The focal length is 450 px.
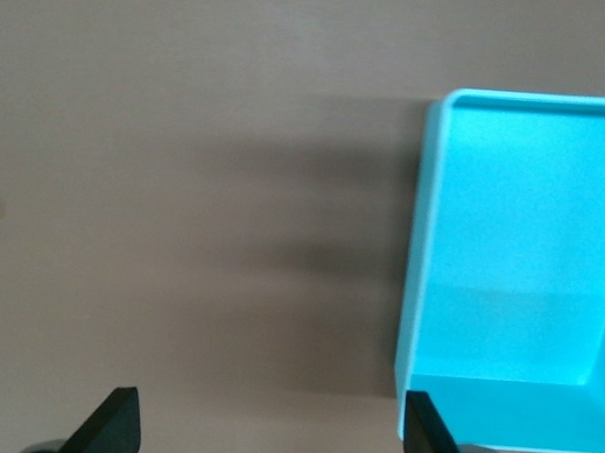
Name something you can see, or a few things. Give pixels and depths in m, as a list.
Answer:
- box (536, 295): 0.472 m

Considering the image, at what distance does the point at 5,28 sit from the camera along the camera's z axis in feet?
1.401

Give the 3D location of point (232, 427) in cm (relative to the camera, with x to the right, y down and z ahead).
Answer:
(-8.6, 24.7, 54.4)

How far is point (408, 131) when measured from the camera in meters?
0.433

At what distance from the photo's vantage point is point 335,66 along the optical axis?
42.0cm

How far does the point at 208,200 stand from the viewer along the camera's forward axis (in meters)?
0.464

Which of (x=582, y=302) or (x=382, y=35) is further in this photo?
(x=582, y=302)

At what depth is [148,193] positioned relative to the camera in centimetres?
46.5

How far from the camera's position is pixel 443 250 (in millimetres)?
464

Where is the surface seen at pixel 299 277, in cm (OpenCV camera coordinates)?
(-0.4, 5.5, 48.2)

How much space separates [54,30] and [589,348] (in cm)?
63.7

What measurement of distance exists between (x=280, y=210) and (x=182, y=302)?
0.504ft

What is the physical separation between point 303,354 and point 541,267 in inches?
10.69

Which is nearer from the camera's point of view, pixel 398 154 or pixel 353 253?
pixel 398 154

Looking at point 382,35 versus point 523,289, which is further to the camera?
point 523,289

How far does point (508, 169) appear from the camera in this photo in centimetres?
43.6

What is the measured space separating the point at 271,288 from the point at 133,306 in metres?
0.158

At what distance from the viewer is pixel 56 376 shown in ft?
1.761
